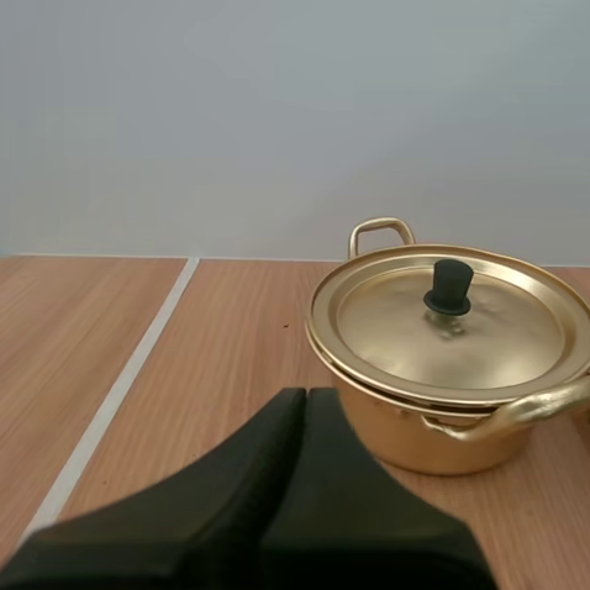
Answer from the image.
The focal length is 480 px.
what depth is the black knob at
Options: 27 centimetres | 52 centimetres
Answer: 27 centimetres
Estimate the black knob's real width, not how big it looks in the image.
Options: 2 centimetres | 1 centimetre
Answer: 2 centimetres
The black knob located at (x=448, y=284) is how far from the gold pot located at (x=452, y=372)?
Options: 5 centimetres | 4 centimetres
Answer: 5 centimetres
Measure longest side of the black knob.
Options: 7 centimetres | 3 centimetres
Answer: 3 centimetres
